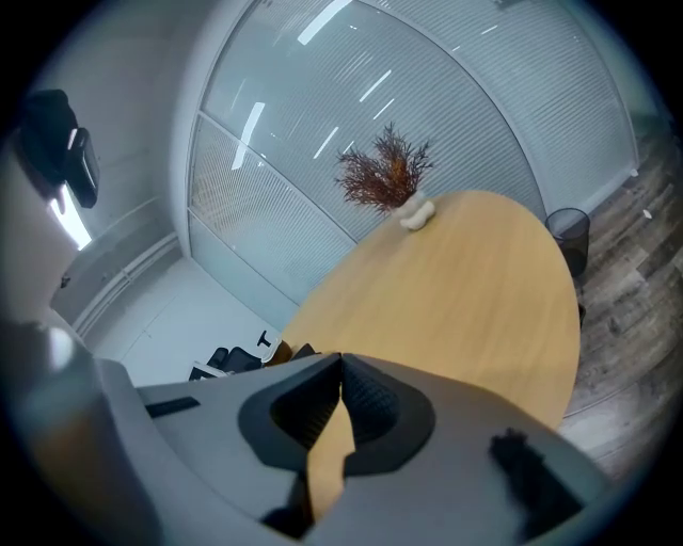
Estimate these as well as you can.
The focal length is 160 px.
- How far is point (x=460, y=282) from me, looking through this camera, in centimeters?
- Depth: 18.7 cm.
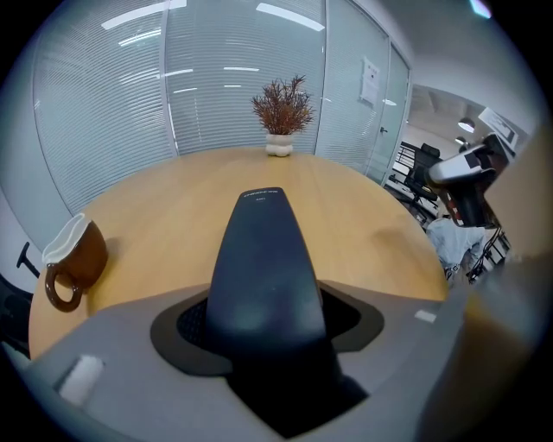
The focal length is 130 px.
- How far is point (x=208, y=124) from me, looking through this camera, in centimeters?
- Depth: 62.4 cm.
